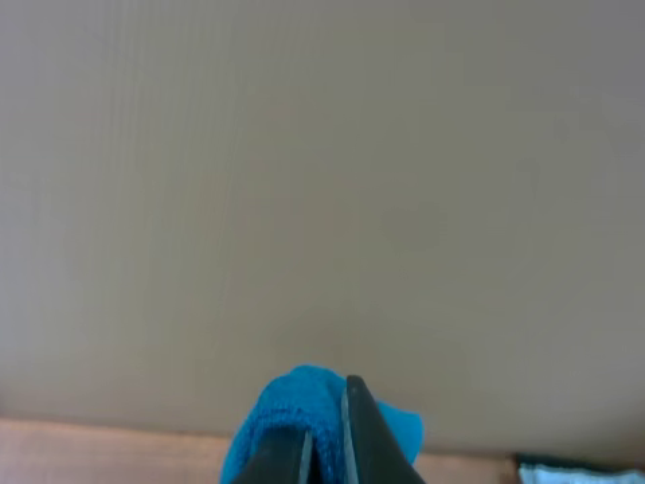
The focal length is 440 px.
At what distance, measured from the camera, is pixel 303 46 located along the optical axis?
28.1 centimetres

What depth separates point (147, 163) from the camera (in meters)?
0.329

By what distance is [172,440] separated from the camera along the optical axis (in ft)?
1.821

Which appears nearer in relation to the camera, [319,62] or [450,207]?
[319,62]

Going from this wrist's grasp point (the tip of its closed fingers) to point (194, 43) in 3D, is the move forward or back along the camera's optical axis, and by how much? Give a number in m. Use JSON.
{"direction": "forward", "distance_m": 0.183}

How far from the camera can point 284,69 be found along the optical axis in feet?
0.952

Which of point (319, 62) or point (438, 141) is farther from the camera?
point (438, 141)

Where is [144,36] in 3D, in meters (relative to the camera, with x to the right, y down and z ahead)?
(-0.111, -0.129, 0.275)

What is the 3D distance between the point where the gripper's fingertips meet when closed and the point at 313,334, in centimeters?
37.3

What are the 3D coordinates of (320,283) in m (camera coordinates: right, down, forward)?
(-0.001, 0.039, 0.416)

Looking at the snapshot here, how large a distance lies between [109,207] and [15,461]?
0.348m

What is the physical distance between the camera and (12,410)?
1.692ft

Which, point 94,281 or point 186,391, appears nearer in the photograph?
point 94,281

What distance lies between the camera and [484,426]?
2.005ft

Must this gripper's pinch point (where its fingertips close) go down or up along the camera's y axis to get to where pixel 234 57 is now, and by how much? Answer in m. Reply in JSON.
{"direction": "up", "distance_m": 0.154}

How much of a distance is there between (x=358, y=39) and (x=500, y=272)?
25.9 cm

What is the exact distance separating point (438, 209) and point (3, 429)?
0.548 metres

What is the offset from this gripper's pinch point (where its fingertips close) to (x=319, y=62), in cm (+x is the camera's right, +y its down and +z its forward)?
(-0.4, -15.3, 19.3)

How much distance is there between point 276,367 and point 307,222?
20.6 centimetres

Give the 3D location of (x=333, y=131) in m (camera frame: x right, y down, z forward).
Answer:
(0.009, -0.081, 0.319)

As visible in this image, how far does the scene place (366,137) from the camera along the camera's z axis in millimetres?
323

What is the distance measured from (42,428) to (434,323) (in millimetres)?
478

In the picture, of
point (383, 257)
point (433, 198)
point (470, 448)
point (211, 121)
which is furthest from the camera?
point (470, 448)

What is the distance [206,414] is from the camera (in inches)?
21.47

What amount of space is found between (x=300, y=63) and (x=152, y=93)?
102mm

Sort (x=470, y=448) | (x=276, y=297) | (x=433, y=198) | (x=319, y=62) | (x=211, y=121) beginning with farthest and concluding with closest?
(x=470, y=448)
(x=276, y=297)
(x=433, y=198)
(x=211, y=121)
(x=319, y=62)

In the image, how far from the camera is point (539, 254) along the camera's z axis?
40.6cm
